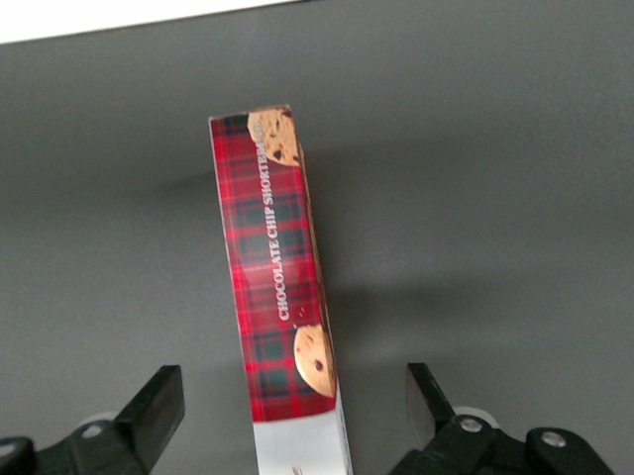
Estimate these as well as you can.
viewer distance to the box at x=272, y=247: 164 millimetres
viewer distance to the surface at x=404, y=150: 268 millimetres
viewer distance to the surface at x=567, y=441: 92 millimetres
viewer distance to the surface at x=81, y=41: 279 millimetres
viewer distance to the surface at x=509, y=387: 256 millimetres
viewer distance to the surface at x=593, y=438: 253 millimetres
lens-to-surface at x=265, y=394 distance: 164 millimetres
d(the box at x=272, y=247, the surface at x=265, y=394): 63 millimetres
